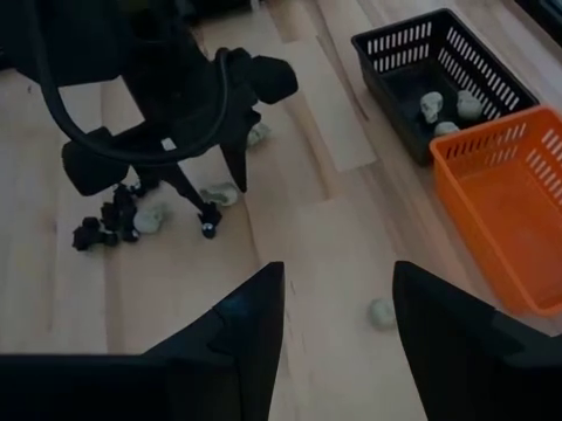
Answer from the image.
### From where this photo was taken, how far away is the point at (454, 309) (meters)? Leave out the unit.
0.073

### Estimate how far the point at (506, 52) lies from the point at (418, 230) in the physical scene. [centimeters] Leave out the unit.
26.1

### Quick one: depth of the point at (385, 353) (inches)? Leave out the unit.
11.1

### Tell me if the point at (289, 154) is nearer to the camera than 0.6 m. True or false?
True.

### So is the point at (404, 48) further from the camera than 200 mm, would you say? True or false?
True.

